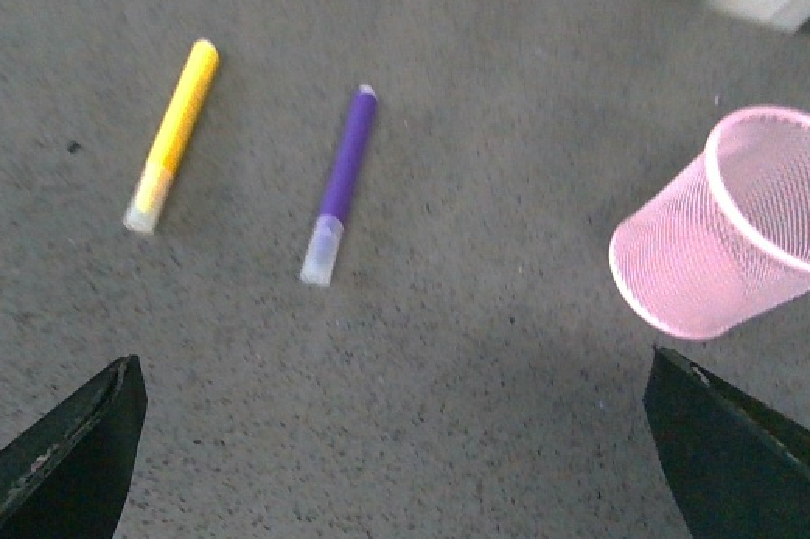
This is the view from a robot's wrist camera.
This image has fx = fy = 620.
**Where would you grab the pink cup, its left or right side, to pull it out toward the nearest side edge of the image?**
right

**If the next step is backing off from the pink cup, which way, left or right in the camera image, should the gripper head?**
left

